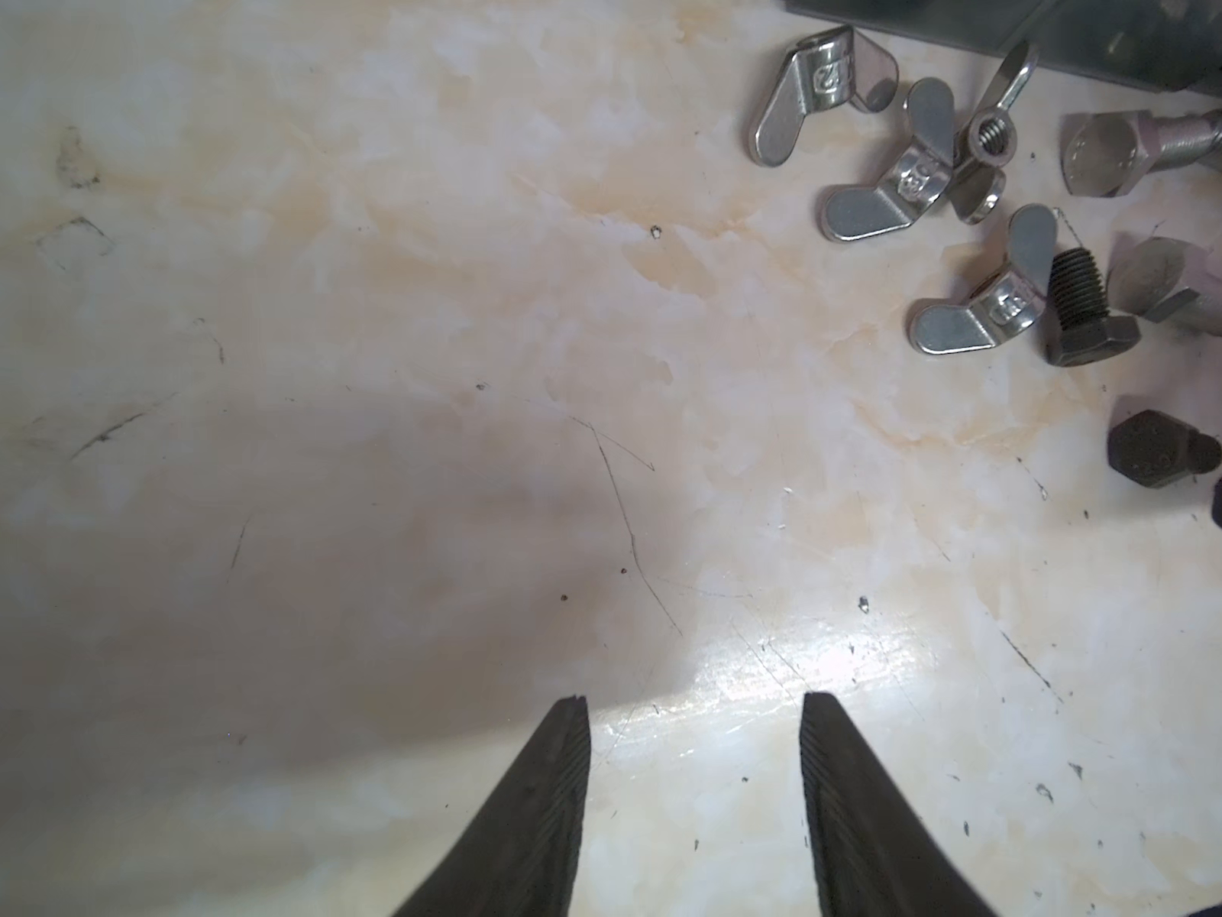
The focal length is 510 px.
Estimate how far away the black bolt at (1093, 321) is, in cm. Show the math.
Real size ≈ 3.2 cm
Edges: (1093, 257), (1093, 361)
Apparent size = 361 - 257 = 104 px
Distance = focal length * real size / apparent size = 510 * 3.2 / 104 = 15.7 cm
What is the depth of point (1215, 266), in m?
0.192
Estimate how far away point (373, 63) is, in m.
0.136
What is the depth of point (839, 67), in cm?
14.5
